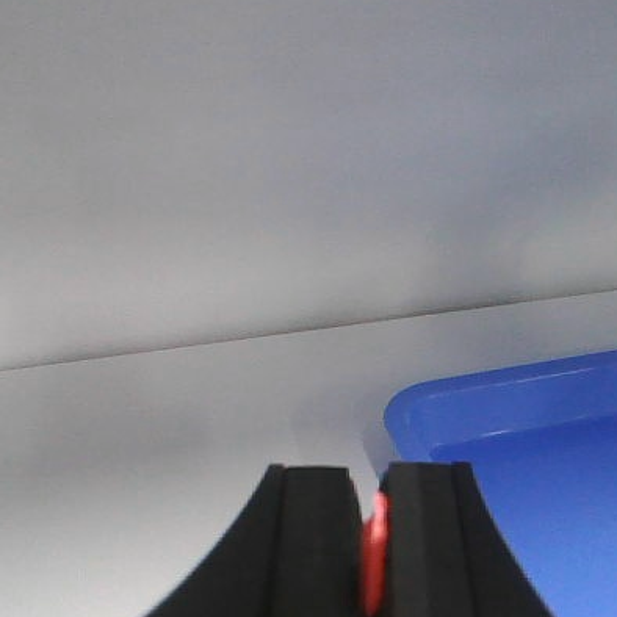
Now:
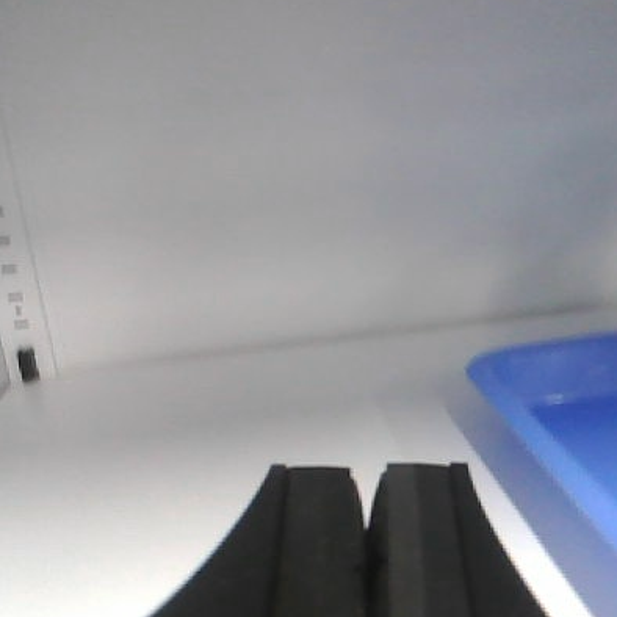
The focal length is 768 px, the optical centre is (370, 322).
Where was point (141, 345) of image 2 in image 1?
[41, 343]
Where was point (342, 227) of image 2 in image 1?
[258, 222]
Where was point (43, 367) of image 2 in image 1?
out of view
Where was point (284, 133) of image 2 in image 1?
[194, 123]
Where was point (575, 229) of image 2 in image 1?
[501, 224]
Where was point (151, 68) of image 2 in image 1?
[38, 48]
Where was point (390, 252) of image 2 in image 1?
[310, 247]
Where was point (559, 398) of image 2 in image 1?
[473, 436]
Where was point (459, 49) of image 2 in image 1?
[388, 35]
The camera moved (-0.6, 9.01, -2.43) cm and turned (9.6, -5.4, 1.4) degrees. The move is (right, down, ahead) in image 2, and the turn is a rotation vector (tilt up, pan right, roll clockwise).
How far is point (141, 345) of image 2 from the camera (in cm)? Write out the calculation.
Same point in image 1: (41, 343)
Lens distortion: small
Corrected for the turn = (41, 343) rotated by (-9.6, 5.4, -1.4) degrees = (120, 478)
Disparity in y = 478 - 345 = 133 px
Pixels from centre = 478 - 322 = 156 px
Depth = (focal length * move down - pixels from centre * move ahead) / disparity = (768 * 9.01 - 156 * (-2.43)) / 133 = (6919.68 - (-379.08)) / 133 = 7298.76 / 133 = 54.9 cm
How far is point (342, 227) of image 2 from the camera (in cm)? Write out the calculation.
Same point in image 1: (258, 222)
Lens distortion: small
Corrected for the turn = (258, 222) rotated by (-9.6, 5.4, -1.4) degrees = (331, 353)
Disparity in y = 353 - 227 = 126 px
Pixels from centre = 353 - 322 = 31 px
Depth = (focal length * move down - pixels from centre * move ahead) / disparity = (768 * 9.01 - 31 * (-2.43)) / 126 = (6919.68 - (-75.33)) / 126 = 6995.01 / 126 = 55.5 cm
